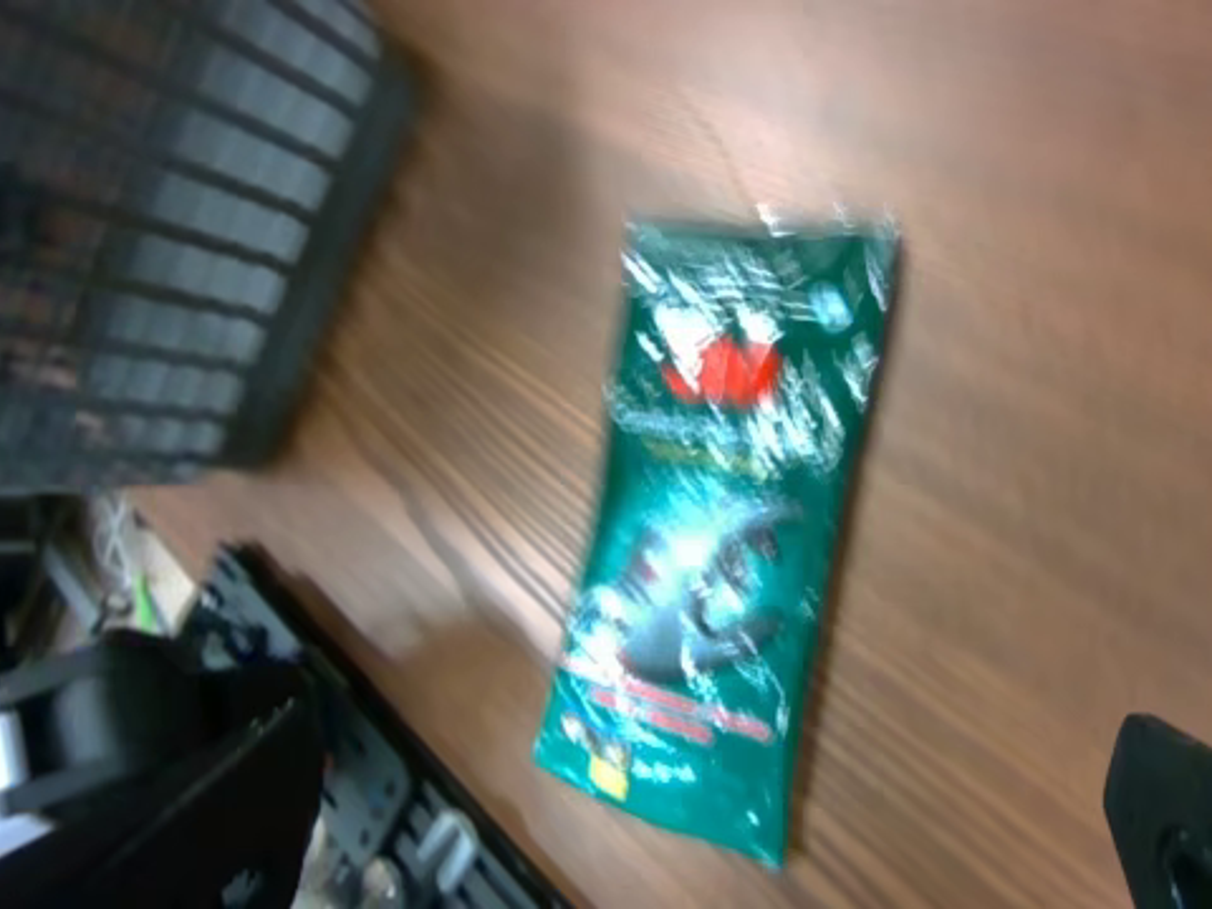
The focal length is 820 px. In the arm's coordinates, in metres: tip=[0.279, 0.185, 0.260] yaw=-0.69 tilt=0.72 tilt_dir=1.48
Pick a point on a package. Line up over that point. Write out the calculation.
Package: at (758, 301)
Going straight down, the gripper lands at: (1009, 626)
Error right in the picture ~ -0.107 m
Error up in the picture ~ 0.150 m
Picture right, in the arm's axes = (cos(yaw), sin(yaw)) = (cos(-0.69), sin(-0.69)) = (0.771, -0.637)
Picture up, in the arm's axes = (-sin(yaw), cos(yaw)) = (0.637, 0.771)
Move = error right * picture right + error up * picture up = -0.107 * (0.771, -0.637) + 0.150 * (0.637, 0.771) = (0.013, 0.184) m
Target = tip + move = (0.279, 0.185) + (0.013, 0.184) = (0.292, 0.369) m
Length of the move = sqrt(0.013**2 + 0.184**2) = 0.184 m
Lined up before moving (within 0.02 m)? 0.184 >= 0.02, so no
